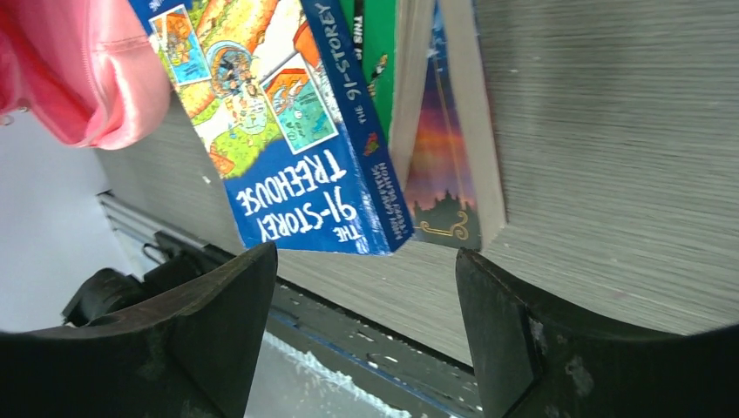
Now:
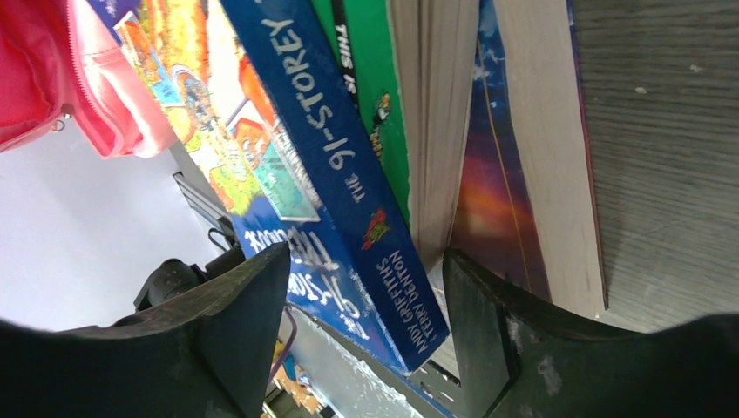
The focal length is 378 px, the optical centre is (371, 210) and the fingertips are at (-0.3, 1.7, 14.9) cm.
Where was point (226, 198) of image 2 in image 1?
[225, 163]
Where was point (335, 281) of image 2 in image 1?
[338, 190]
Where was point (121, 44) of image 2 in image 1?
[151, 33]
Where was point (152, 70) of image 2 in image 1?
[181, 52]
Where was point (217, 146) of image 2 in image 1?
[237, 108]
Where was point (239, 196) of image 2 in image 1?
[246, 152]
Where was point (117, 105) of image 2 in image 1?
[111, 90]
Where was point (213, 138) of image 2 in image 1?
[237, 100]
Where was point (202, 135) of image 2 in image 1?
[222, 102]
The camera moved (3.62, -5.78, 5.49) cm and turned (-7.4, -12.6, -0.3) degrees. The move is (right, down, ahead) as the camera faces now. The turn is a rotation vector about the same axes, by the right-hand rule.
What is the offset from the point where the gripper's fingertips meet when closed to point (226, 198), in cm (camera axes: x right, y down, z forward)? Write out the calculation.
In image 1: (225, 163)
Lens distortion: small
With the camera's turn undone = (225, 163) rotated by (7.4, 12.6, 0.3) degrees = (313, 116)
Disparity in x = 313 - 226 = 87 px
Pixels from centre = 313 - 371 = -58 px
Depth = (focal length * move right - pixels from centre * move ahead) / disparity = (378 * 3.62 - (-58) * 5.49) / 87 = (1368.36 - (-318.42)) / 87 = 1686.78 / 87 = 19.4 cm
Right of the camera = (x - centre x) * depth / focal length = (226 - 371) * 19.4 / 378 = -7.4 cm
Down from the camera = (y - centre y) * depth / focal length = (198 - 210) * 19.4 / 378 = -0.6 cm
Offset = (right, down, depth) - fingertips = (-7.4, -0.6, 19.4) - (-0.3, 1.7, 14.9) = (-7.1, -2.3, 4.5) cm
Between the fingers? no
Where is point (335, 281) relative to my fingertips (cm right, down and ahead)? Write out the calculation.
In image 1: (338, 190)
Lens distortion: small
With the camera's turn undone = (338, 190) rotated by (7.4, 12.6, 0.3) degrees = (422, 140)
Disparity in y = 140 - 281 = -141 px
Pixels from centre = 140 - 210 = -70 px
Depth = (focal length * move down - pixels from centre * move ahead) / disparity = (378 * (-5.78) - (-70) * 5.49) / (-141) = (-2184.84 - (-384.3)) / (-141) = -1800.54 / (-141) = 12.8 cm
Right of the camera = (x - centre x) * depth / focal length = (335 - 371) * 12.8 / 378 = -1.2 cm
Down from the camera = (y - centre y) * depth / focal length = (281 - 210) * 12.8 / 378 = 2.4 cm
Offset = (right, down, depth) - fingertips = (-1.2, 2.4, 12.8) - (-0.3, 1.7, 14.9) = (-0.9, 0.7, -2.1) cm
Between the fingers? maybe
